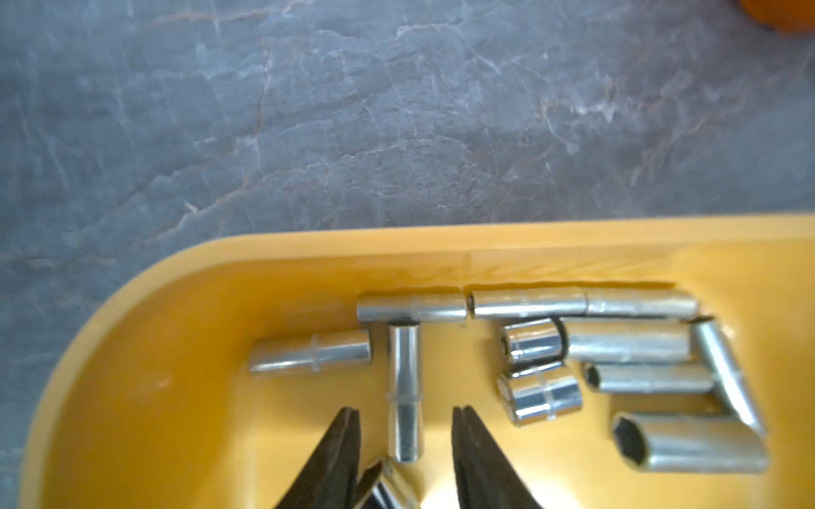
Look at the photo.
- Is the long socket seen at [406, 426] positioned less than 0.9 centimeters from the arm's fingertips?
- no
